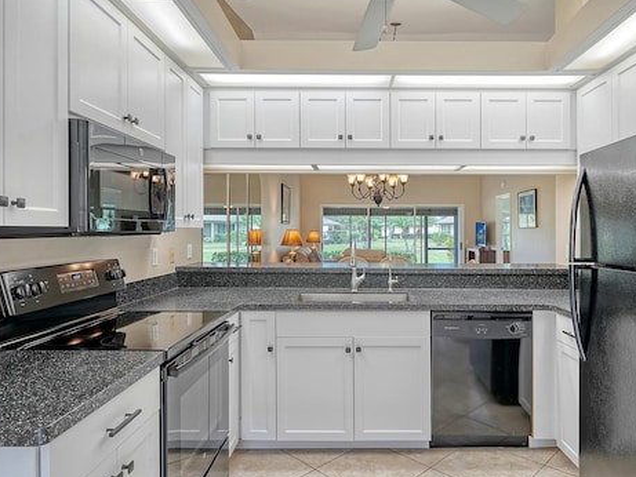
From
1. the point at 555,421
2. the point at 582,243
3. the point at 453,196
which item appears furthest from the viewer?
the point at 453,196

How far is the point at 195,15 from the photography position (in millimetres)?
2188

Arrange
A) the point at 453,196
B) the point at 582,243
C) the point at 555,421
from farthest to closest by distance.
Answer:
the point at 453,196
the point at 555,421
the point at 582,243

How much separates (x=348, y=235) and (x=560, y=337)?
7434 mm

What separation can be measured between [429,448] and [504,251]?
20.5 ft

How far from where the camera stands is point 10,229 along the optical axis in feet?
5.60

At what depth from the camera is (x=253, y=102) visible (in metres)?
3.14

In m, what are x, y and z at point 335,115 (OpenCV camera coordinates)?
(0.12, -0.80, 3.10)

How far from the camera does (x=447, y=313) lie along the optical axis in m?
2.56

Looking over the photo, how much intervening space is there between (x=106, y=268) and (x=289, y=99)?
5.04ft

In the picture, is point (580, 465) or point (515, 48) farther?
point (515, 48)

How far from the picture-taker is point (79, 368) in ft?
4.75

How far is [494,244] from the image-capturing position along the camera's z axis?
29.0ft

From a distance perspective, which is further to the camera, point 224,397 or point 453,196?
point 453,196

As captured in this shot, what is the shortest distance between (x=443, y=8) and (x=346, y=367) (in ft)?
8.70

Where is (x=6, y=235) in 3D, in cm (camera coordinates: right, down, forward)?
(-105, -1, 171)

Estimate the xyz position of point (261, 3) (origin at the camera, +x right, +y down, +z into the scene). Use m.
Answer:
(-0.41, -1.72, 3.53)

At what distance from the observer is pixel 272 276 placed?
129 inches

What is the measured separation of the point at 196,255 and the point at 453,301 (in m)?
1.91

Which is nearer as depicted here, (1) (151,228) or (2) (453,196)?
(1) (151,228)

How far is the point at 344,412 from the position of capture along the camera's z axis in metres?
2.62

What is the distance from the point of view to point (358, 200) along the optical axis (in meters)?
9.57

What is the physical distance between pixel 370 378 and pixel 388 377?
10 centimetres
